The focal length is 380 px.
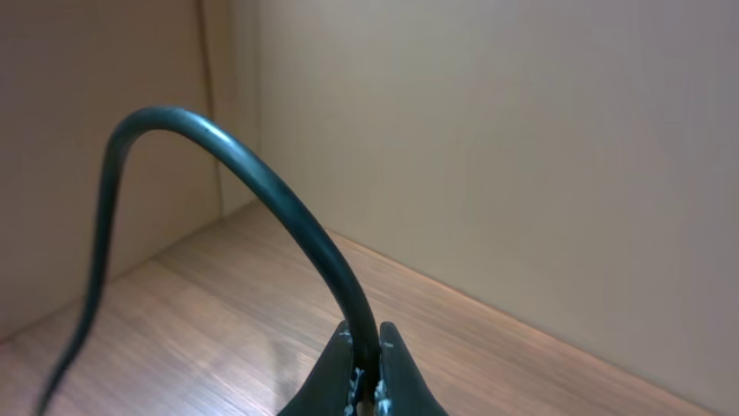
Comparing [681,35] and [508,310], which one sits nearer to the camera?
[681,35]

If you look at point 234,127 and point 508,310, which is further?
point 234,127

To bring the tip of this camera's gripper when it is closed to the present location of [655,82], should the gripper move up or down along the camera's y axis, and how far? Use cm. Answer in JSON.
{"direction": "up", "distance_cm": 18.1}

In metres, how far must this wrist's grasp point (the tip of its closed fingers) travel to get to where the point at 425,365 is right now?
0.53

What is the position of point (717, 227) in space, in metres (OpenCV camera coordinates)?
(0.432, 0.022, 0.460)

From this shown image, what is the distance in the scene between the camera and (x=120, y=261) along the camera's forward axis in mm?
625

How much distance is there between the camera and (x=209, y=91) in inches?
26.06

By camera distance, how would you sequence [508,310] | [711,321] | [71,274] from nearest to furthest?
[711,321] → [71,274] → [508,310]

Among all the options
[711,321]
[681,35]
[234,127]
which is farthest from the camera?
[234,127]

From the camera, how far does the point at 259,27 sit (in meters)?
0.68

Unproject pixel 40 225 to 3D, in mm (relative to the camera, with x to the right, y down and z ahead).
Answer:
(-447, 23, 503)

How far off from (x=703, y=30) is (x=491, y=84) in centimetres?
22.6

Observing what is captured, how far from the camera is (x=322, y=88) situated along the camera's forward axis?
669 millimetres

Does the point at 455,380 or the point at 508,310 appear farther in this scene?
the point at 508,310

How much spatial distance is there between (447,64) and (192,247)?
22.44 inches

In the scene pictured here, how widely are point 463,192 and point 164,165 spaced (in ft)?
1.67

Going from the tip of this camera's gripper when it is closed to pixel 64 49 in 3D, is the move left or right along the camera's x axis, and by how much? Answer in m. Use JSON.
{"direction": "left", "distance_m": 0.379}

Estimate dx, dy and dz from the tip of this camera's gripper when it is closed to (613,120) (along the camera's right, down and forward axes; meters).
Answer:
(0.309, -0.145, 0.374)

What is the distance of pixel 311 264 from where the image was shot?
72.9cm

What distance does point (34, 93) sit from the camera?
449 millimetres

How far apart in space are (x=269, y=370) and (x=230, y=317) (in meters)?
0.12

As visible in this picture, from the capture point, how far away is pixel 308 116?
71.2 centimetres

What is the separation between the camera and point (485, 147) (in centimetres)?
56.7

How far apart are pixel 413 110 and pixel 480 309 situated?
37.8 centimetres

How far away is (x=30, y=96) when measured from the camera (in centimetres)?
44.8

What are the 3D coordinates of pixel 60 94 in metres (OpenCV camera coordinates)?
(-0.395, -0.147, 0.472)

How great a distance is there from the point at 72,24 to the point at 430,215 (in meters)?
0.57
